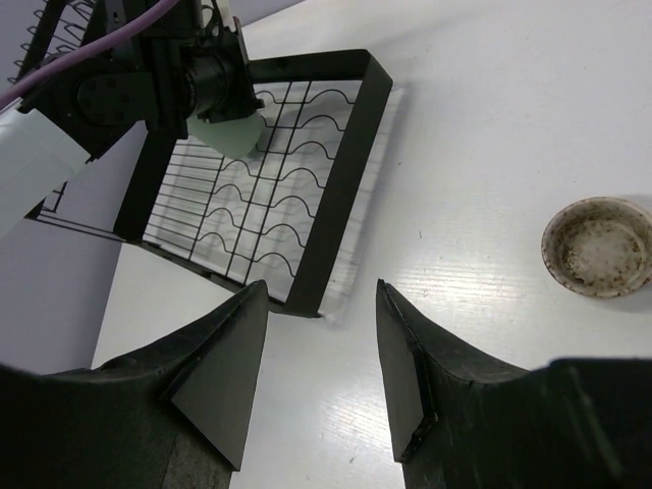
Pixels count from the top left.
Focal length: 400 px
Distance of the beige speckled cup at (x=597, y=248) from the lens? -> The beige speckled cup at (x=597, y=248) sits about 30.4 cm away.
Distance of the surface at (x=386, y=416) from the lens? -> The surface at (x=386, y=416) sits about 37.4 cm away.
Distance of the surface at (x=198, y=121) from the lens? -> The surface at (x=198, y=121) sits about 46.3 cm away.
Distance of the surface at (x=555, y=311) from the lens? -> The surface at (x=555, y=311) sits about 31.5 cm away.
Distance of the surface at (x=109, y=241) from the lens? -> The surface at (x=109, y=241) sits about 76.9 cm away.
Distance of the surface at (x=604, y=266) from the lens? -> The surface at (x=604, y=266) sits about 29.9 cm away.
